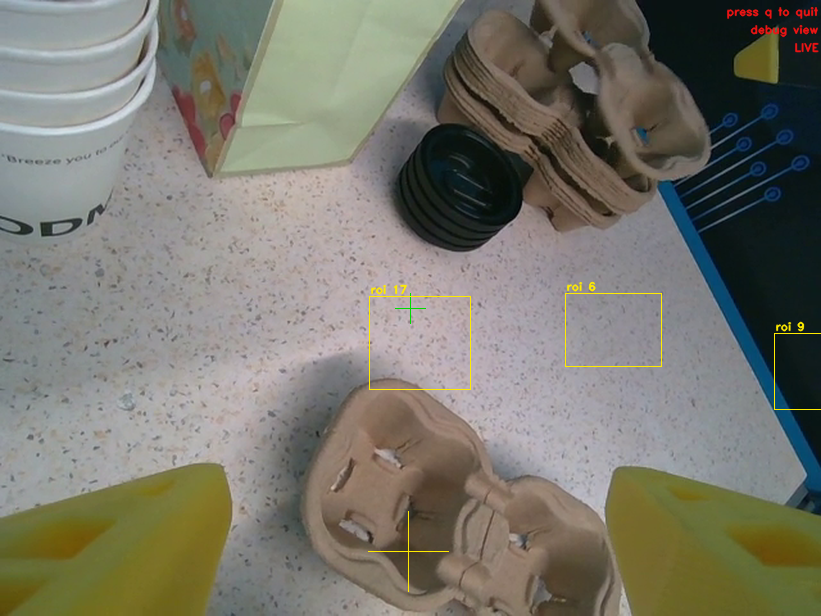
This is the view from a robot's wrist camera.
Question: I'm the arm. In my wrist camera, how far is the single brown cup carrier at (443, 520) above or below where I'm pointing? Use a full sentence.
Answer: From the hand camera's perspective, the single brown cup carrier at (443, 520) is offset from the gripper centerline by 15.9 centimetres down.

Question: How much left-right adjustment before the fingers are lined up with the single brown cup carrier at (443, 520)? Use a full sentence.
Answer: Lining my fingers up with the single brown cup carrier at (443, 520) takes a sideways move of 1.5 centimetres to the right.

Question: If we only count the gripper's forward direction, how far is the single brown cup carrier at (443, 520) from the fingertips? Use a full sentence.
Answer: The approach-axis offset between the TCP and the single brown cup carrier at (443, 520) is 12.6 centimetres.

